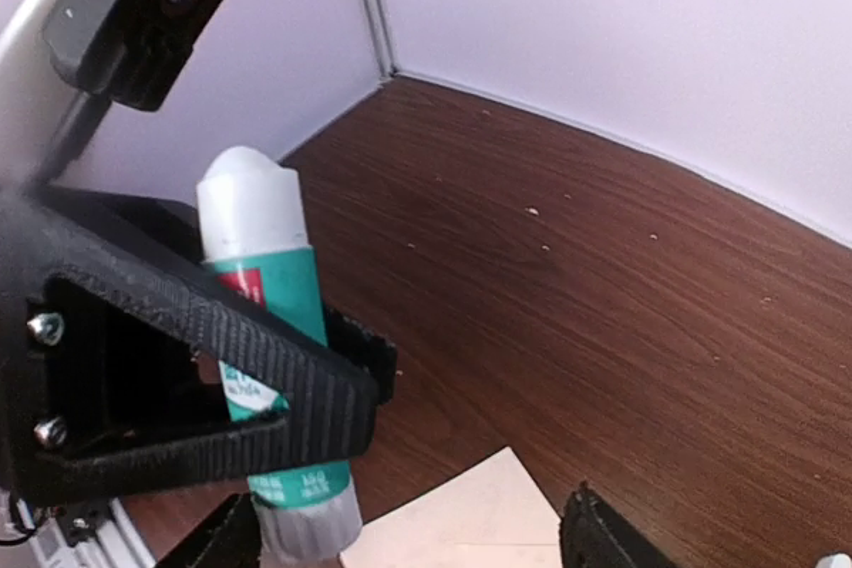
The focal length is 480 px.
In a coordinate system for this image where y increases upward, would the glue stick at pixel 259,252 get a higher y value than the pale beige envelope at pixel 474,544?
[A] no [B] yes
B
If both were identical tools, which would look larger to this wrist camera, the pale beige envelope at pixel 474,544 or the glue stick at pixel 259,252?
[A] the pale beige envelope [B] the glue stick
B
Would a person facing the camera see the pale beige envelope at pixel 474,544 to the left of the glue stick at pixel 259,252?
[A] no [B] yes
B
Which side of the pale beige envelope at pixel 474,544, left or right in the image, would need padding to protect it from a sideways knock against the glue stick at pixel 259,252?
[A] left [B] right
A
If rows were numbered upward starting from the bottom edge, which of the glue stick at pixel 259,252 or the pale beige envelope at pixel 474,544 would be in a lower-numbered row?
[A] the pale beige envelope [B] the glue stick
A
